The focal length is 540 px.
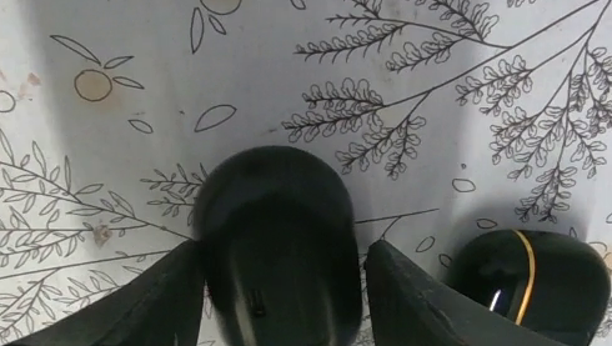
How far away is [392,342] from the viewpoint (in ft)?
0.353

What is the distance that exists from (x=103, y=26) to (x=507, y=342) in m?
0.103

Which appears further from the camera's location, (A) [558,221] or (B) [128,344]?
(A) [558,221]

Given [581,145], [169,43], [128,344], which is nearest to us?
[128,344]

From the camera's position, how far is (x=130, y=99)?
0.129m

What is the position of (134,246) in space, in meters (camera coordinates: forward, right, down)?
(0.147, -0.047, 0.020)

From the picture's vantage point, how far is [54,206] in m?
0.139

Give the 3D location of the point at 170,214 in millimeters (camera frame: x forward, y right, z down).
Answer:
(144, -36, 11)

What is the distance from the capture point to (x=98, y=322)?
3.37 inches

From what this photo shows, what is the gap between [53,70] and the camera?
12.4 centimetres

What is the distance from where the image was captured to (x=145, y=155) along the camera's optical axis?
0.135 meters

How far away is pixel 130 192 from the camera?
14.0 centimetres

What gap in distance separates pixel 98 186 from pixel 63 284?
0.034 meters

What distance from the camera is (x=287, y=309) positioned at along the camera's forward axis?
131 mm

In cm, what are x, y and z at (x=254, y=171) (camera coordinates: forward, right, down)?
(12.7, -1.2, 0.0)

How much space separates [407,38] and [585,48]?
45mm

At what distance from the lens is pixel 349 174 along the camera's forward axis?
0.144m

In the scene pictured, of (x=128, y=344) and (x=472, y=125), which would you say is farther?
(x=472, y=125)

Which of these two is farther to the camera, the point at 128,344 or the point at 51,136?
the point at 51,136

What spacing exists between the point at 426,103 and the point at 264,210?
4.9 cm

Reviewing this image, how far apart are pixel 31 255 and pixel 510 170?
5.23 inches

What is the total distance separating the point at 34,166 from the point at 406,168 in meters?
0.096

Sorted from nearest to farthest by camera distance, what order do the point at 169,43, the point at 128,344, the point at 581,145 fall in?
the point at 128,344 → the point at 169,43 → the point at 581,145
